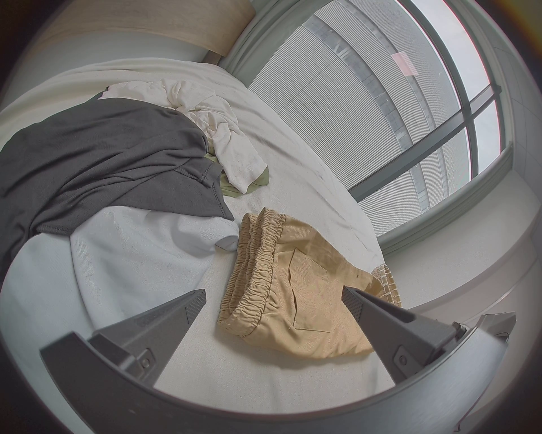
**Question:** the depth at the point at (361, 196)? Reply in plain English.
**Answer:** Relative to the camera, the point at (361, 196) sits at a depth of 50.0 inches.

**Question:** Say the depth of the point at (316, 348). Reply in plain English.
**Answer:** The distance from the camera to the point at (316, 348) comes out to 6.2 inches.

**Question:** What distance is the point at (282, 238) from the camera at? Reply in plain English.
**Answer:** The z-distance from the camera to the point at (282, 238) is 7.7 inches.

